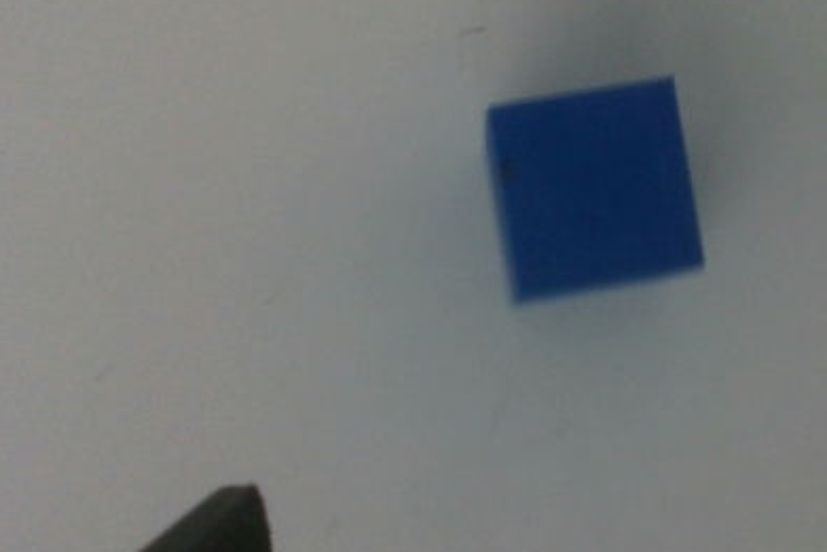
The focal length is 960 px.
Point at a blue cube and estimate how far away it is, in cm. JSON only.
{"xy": [589, 163], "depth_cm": 26.0}
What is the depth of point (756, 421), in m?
0.311
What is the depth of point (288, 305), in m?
0.301
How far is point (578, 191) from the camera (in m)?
0.260
